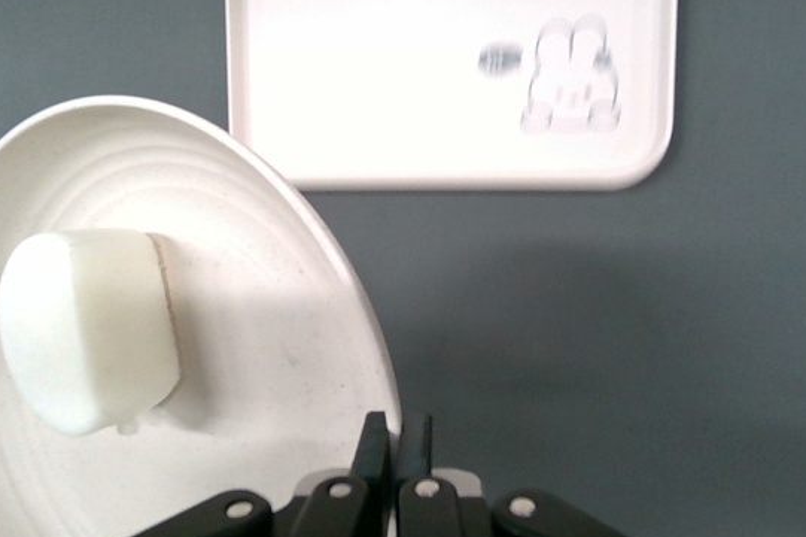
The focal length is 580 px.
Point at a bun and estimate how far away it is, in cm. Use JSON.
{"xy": [88, 325], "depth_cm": 15.2}
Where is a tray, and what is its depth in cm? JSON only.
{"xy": [450, 26], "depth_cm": 36.9}
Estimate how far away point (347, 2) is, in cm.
39.1
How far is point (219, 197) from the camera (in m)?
0.165
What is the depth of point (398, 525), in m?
0.109
